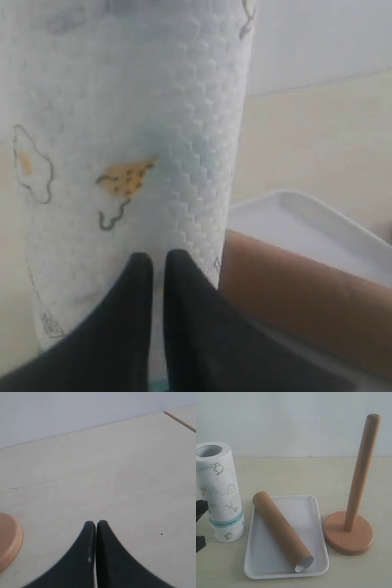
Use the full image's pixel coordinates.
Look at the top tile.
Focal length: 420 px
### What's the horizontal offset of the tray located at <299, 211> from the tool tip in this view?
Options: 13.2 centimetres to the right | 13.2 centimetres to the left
13.2 centimetres to the right

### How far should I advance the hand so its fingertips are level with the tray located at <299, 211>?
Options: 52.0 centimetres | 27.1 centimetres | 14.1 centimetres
27.1 centimetres

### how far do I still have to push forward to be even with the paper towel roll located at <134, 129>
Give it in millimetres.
11 millimetres

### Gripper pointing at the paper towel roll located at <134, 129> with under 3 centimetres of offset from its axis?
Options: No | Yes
No

